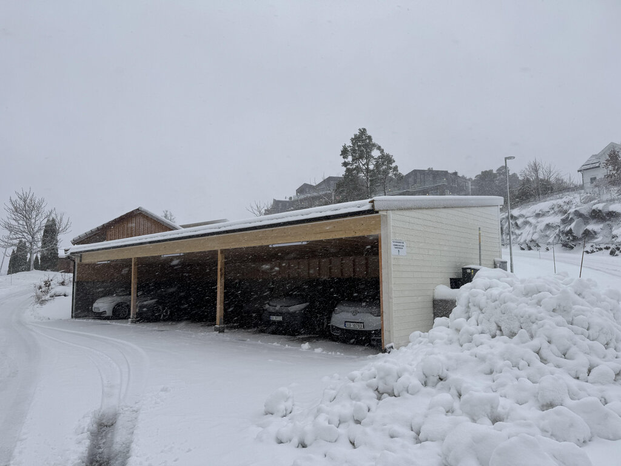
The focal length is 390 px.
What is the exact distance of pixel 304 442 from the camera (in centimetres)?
319

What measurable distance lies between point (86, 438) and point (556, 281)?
17.9 ft

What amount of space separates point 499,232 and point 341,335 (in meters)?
5.88

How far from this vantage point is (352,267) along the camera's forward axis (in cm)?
1177

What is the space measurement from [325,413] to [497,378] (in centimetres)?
162

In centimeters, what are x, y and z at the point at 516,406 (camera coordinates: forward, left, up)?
(306, -163, -138)

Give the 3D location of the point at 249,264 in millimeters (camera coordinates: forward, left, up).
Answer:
(14641, 2309, -1183)

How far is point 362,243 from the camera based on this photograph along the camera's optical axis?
30.7 feet

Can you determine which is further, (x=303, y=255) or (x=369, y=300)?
(x=303, y=255)

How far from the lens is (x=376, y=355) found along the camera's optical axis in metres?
6.79

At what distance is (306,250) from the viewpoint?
1071cm

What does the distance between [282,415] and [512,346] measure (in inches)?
94.7

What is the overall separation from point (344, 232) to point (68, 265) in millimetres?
33546

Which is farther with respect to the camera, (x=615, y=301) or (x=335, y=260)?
(x=335, y=260)

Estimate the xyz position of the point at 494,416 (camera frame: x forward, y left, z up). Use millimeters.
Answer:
(3000, -1429, -1424)

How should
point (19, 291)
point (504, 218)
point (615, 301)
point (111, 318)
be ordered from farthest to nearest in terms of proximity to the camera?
point (504, 218) > point (19, 291) > point (111, 318) > point (615, 301)

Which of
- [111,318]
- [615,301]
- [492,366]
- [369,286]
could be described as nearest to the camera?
[492,366]

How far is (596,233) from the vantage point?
24.8m

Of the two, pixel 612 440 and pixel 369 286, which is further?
pixel 369 286

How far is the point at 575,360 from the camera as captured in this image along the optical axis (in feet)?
12.1

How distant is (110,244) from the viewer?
43.2 ft

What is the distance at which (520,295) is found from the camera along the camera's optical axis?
4570 millimetres

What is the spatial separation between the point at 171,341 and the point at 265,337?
2215 mm
